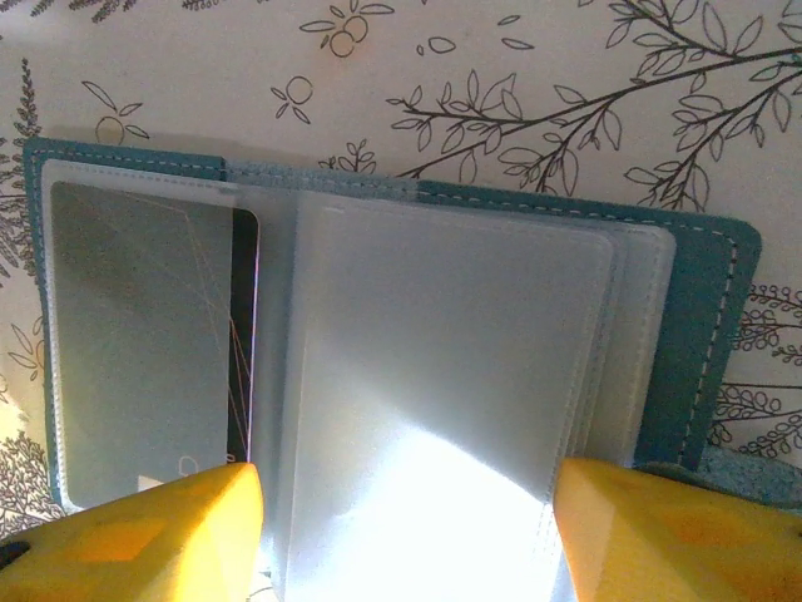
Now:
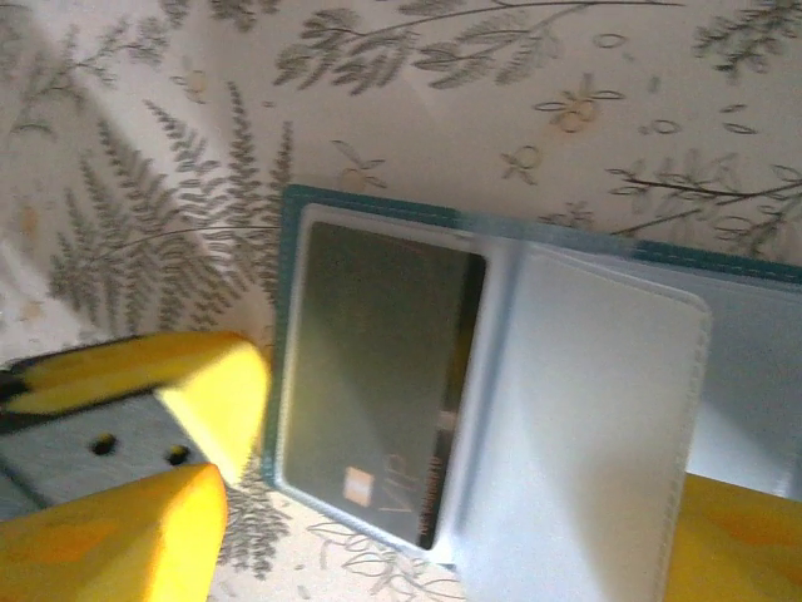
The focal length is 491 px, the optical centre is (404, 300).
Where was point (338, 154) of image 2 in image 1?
[91, 99]
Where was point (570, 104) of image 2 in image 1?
[339, 22]
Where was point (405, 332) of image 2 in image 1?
[176, 310]
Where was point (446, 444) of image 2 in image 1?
[241, 437]
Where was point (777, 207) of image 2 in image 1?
[561, 134]
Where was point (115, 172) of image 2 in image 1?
out of view
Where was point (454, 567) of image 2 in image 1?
[270, 574]
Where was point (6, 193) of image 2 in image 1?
out of view
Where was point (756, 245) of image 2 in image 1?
[545, 179]
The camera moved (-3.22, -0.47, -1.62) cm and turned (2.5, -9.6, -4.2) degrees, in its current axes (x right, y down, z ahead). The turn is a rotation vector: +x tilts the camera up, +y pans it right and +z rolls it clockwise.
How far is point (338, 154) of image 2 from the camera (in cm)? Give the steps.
Same point in image 1: (91, 99)
Lens distortion: small
Corrected for the turn = (91, 99) rotated by (-2.5, 9.6, 4.2) degrees = (213, 122)
Disparity in x = 213 − 338 = -125 px
Pixels from centre = 213 − 404 = -191 px
Depth = (focal length × move right − pixels from centre × move ahead) / disparity = (491 × (-3.22) − (-191) × (-1.62)) / (-125) = (-1581.02 − 309.42) / (-125) = -1890.44 / (-125) = 15.1 cm
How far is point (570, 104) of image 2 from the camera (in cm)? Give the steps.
Same point in image 1: (339, 22)
Lens distortion: small
Corrected for the turn = (339, 22) rotated by (-2.5, 9.6, 4.2) degrees = (441, 50)
Disparity in x = 441 − 570 = -129 px
Pixels from centre = 441 − 404 = 37 px
Depth = (focal length × move right − pixels from centre × move ahead) / disparity = (491 × (-3.22) − 37 × (-1.62)) / (-129) = (-1581.02 − (-59.94)) / (-129) = -1521.08 / (-129) = 11.8 cm
